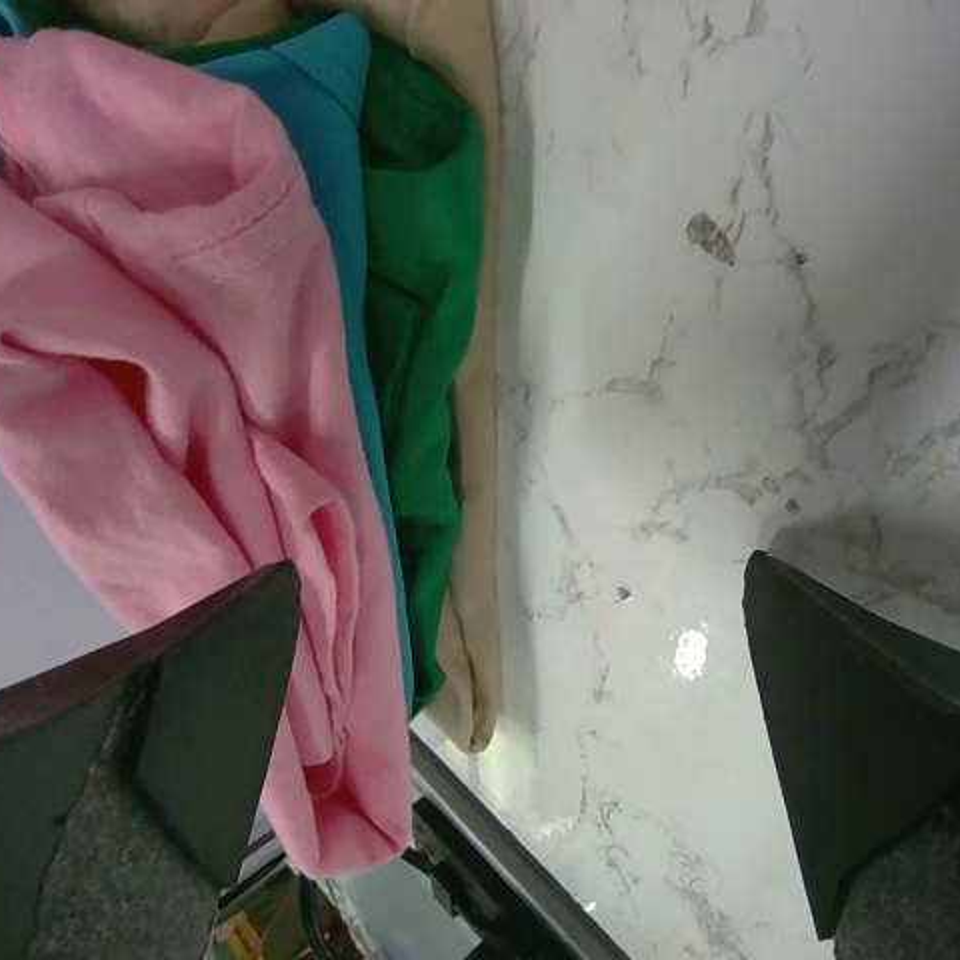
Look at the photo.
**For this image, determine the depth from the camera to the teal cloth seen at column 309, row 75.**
0.142 m

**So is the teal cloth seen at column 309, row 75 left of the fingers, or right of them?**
left

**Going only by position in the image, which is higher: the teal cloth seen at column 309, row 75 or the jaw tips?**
the teal cloth seen at column 309, row 75

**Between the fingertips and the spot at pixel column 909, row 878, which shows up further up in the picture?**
the fingertips

